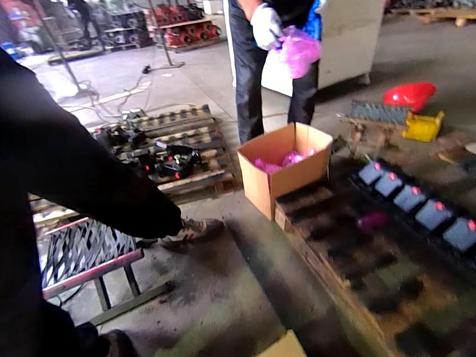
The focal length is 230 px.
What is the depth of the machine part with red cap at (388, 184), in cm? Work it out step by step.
Edge pixels: (396, 175), (379, 193)
Actual span ≈ 8.8 cm
Span in pixels = √((396 - 379)² + (193 - 175)²) = 25 px
Distance = focal length · actual span / span in pixels = 230 · 8.8 / 25 = 81.0 cm
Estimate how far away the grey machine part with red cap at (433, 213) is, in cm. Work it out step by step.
Edge pixels: (443, 204), (423, 226)
Actual span ≈ 8.9 cm
Span in pixels = √((443 - 423)² + (226 - 204)²) = 30 px
Distance = focal length · actual span / span in pixels = 230 · 8.9 / 30 = 68.2 cm
